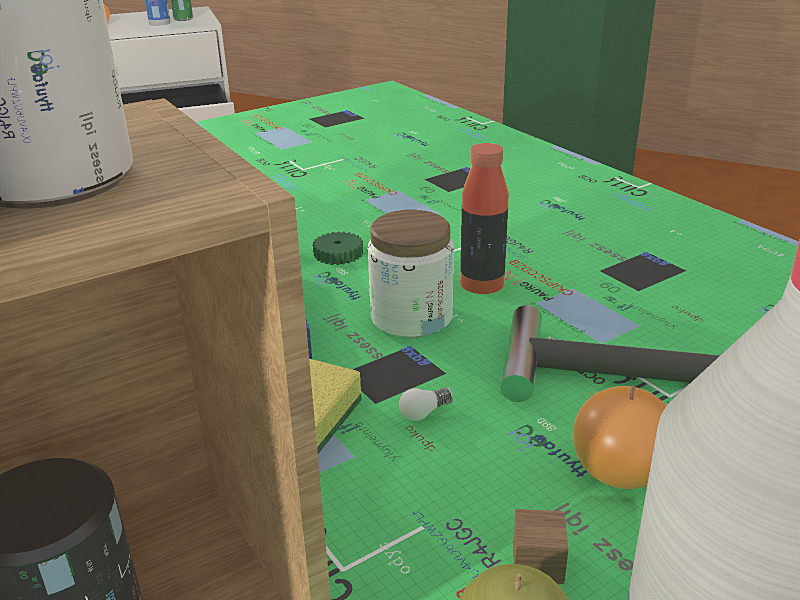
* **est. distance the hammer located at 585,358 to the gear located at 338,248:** 31.1 cm
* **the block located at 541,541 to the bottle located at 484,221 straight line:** 35.6 cm
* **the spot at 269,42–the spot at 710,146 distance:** 199.9 cm
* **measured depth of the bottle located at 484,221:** 78.4 cm
